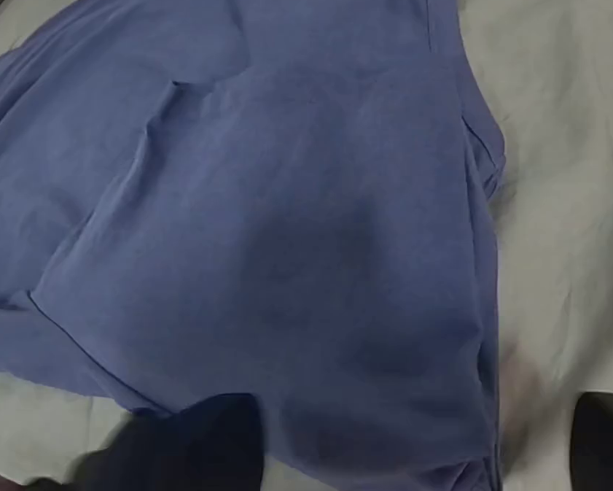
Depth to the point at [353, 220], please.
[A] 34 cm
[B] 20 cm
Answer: B
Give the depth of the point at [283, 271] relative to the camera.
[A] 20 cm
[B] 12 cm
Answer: A
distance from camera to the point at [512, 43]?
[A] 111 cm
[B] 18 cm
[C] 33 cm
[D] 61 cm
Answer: B
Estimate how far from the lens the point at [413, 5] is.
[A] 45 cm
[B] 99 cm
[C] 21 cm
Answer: C
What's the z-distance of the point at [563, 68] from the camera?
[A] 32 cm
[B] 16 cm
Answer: B
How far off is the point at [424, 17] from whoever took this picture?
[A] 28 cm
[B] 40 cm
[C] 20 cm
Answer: C
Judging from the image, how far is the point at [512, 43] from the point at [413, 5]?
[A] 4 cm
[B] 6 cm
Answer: B
